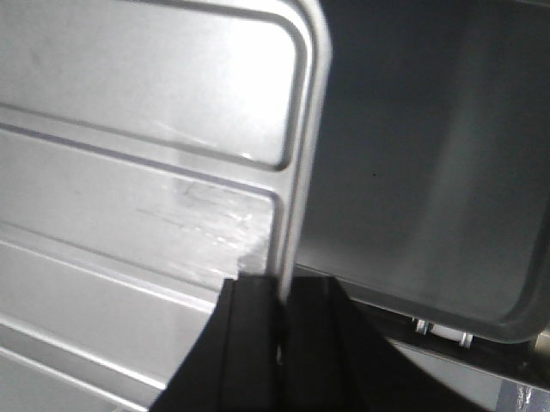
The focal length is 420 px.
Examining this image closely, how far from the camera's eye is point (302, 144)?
0.115 metres

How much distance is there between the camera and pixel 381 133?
0.312 m

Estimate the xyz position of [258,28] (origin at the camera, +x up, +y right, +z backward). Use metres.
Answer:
(0.044, -0.004, -0.115)

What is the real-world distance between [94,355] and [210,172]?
0.091 meters

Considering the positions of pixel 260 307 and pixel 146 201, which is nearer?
pixel 260 307

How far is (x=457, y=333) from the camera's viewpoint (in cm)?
29.8

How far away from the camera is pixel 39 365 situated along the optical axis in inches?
6.65

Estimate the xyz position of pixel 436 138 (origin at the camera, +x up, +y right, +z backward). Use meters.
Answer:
(0.038, 0.115, -0.304)

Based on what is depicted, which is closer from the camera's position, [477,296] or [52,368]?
[52,368]

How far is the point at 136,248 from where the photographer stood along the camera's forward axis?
14.2 centimetres

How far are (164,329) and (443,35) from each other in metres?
0.266

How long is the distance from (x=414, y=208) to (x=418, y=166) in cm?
3.1

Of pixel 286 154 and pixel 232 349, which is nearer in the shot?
pixel 232 349

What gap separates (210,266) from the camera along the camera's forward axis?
13.3cm

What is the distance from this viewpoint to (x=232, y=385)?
7.2 cm

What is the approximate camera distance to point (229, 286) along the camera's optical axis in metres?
0.107

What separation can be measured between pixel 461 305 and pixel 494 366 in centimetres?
4.4

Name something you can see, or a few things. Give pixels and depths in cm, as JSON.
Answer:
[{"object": "silver tray", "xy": [147, 130], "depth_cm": 13.1}]
